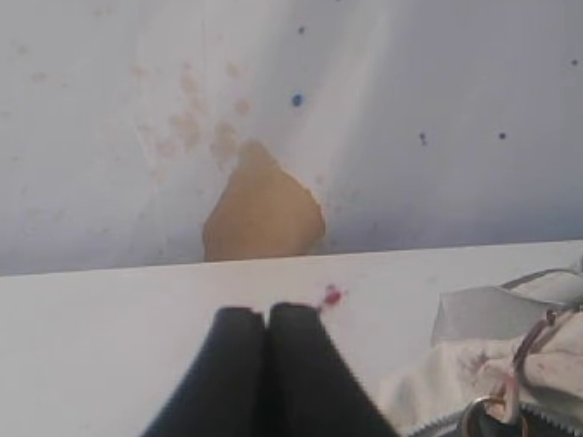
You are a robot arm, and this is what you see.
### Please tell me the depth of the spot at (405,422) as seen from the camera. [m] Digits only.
0.449

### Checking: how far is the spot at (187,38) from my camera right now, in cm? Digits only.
72.6

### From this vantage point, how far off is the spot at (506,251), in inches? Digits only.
30.5

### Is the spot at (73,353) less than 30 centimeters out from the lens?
No.

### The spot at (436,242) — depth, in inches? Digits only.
32.9

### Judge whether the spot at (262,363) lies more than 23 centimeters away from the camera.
No.

